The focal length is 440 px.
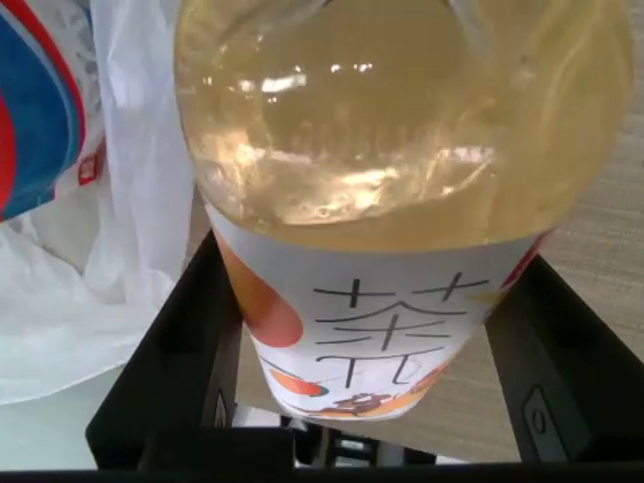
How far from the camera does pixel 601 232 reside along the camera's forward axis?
0.202 m

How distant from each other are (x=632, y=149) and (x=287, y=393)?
181 mm

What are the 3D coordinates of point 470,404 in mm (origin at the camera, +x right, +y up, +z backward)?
(79, -87, -234)

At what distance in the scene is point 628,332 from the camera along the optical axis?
0.685 feet

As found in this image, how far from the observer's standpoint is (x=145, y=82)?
0.167 m

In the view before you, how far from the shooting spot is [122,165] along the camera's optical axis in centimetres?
18.7

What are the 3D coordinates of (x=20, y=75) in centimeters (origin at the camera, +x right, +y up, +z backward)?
(-12.2, 6.7, -17.5)

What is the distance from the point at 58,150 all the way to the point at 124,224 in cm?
4.6

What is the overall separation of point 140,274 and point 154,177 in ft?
0.146

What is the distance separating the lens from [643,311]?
0.205 meters

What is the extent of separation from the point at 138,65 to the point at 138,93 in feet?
0.036

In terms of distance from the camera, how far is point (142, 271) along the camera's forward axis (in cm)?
19.5

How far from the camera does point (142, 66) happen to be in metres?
0.163

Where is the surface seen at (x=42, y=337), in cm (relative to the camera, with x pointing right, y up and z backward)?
(-15.0, -5.2, -23.2)

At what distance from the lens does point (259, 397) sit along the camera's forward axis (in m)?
0.267

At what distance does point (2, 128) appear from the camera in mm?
169

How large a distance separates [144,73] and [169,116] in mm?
18

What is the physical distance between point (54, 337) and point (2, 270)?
0.057 metres
